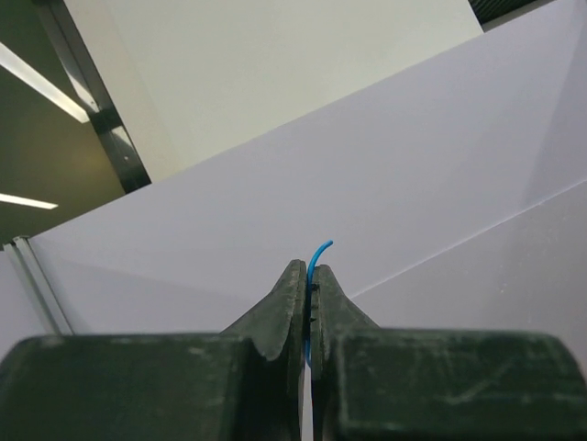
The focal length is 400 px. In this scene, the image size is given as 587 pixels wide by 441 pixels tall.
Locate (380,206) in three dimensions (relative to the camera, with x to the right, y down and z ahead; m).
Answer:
(0.168, -0.027, 0.758)

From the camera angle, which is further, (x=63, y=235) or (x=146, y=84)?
(x=146, y=84)

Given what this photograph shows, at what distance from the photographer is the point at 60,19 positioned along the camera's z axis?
130.5 cm

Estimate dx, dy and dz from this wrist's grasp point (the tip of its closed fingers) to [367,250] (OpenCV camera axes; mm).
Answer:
(137, 38, 604)

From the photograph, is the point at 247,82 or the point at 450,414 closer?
the point at 450,414

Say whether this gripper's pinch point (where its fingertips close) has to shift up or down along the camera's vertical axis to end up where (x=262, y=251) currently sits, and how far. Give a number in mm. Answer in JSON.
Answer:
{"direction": "down", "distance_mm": 39}

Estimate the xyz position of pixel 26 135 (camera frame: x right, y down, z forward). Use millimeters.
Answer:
(-777, -247, 1186)

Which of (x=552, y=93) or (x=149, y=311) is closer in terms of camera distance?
(x=149, y=311)

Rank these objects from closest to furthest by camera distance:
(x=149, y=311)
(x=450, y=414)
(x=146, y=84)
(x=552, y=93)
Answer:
(x=450, y=414), (x=149, y=311), (x=552, y=93), (x=146, y=84)

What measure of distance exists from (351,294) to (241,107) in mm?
768

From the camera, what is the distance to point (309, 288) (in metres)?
0.120

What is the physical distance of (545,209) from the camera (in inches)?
30.30

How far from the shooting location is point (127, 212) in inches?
29.01

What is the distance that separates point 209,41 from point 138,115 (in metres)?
0.322

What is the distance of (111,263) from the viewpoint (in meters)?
0.732

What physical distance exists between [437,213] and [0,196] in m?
1.159

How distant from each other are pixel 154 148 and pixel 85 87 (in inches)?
12.27

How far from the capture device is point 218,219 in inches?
29.29

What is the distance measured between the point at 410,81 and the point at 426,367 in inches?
32.35

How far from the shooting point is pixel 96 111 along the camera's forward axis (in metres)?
1.307

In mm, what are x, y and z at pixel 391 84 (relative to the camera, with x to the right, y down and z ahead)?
(192, -267, 769)

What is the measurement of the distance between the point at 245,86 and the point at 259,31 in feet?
0.590

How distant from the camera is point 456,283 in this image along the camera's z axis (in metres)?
0.758

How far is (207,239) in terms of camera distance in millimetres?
742

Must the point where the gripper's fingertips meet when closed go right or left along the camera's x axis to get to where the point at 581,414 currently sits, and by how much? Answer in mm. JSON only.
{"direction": "right", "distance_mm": 18}

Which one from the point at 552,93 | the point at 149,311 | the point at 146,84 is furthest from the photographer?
the point at 146,84

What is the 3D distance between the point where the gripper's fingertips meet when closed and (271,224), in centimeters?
60.1
